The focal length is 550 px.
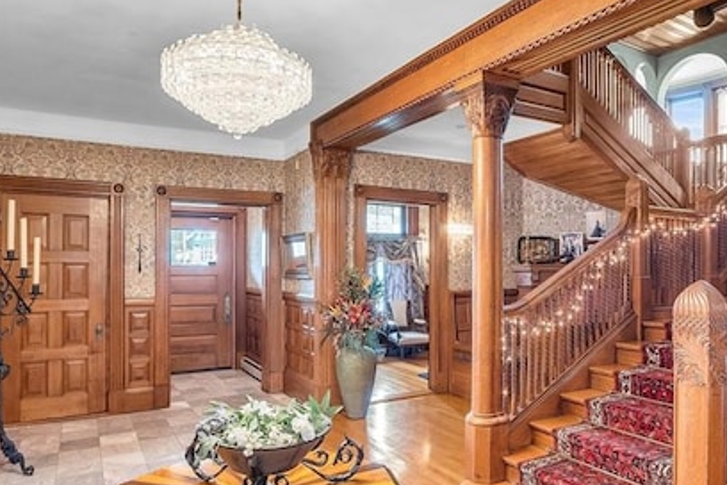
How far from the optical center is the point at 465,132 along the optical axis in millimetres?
6125

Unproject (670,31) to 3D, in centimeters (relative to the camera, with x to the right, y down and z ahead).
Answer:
(397, -271, 725)

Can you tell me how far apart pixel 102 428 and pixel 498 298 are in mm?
3851

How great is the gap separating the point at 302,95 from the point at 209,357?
18.9ft

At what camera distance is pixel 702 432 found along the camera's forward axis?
226cm

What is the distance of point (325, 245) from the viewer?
561 centimetres

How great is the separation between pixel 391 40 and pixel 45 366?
4406mm

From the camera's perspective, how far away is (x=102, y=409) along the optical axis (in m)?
5.52

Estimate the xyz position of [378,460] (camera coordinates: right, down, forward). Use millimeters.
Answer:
(118, 1685, 4169)

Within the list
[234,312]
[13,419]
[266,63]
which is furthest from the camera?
[234,312]

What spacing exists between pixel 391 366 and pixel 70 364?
171 inches

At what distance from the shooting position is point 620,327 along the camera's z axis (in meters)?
4.14

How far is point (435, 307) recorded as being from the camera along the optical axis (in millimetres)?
6337

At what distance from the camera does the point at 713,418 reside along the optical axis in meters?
2.26

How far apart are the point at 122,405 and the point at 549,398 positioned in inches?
165

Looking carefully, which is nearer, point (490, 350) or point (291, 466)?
point (291, 466)

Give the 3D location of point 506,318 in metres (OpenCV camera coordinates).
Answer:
(0.95, 0.51, 3.62)

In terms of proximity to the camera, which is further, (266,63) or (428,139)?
(428,139)

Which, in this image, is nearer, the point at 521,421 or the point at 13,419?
the point at 521,421

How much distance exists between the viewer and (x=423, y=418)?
5.32m

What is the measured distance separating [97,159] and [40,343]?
1.87m

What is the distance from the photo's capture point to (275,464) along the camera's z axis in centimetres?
179

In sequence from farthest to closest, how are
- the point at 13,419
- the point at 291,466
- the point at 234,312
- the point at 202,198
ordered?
1. the point at 234,312
2. the point at 202,198
3. the point at 13,419
4. the point at 291,466
